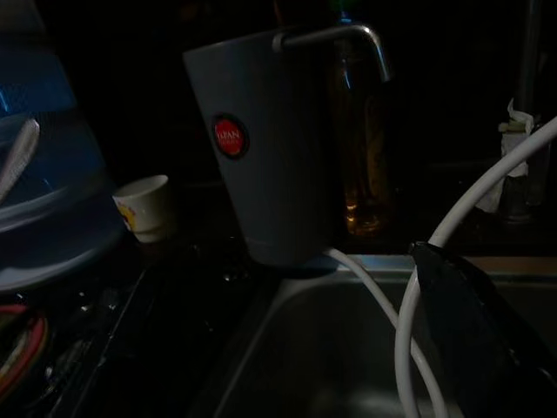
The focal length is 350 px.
Camera distance of the point at (64,177)? A rough figure will do. Around 494 millimetres.
what is distance of the point at (28,271) to the camera
A rough figure will do. Around 470 millimetres.
Need the closer of the point at (340,63) and the point at (380,45) to the camera. The point at (380,45).
If I'm looking through this camera, how far away is the point at (249,306)? A rough figure will do. Around 371 millimetres.
What is the direct line distance between the point at (226,388) and the point at (380,45)? A rough figure will do. Around 301 millimetres.
Compute the depth of the point at (314,32) in camera coordinates. A rough figure will do. Around 272 millimetres.
How far do you reckon the point at (28,271) is from the point at (64,177)? A rough figure will do. Around 136 millimetres.
I'd like the distance from the camera to the point at (226,388). A rough figure will do. Around 301 millimetres.
